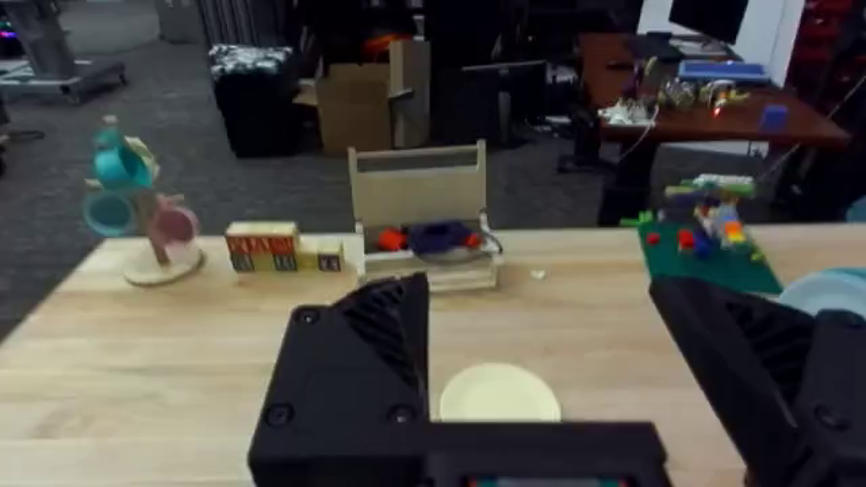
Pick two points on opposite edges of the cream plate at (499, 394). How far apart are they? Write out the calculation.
Physical size ≈ 11.2 cm
Opposite edges: (441, 392), (554, 392)
Size in pixels = 554 - 441 = 113 px
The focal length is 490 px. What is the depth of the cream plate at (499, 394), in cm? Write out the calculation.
Depth = focal length * physical size / size in pixels = 490 * 11.2 / 113 = 48.6 cm
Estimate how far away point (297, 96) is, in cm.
335.1
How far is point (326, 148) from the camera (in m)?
3.295
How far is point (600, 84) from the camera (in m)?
1.871
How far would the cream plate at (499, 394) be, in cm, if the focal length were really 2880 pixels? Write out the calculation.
Depth = focal length * physical size / size in pixels = 2880 * 11.2 / 113 = 285.5 cm
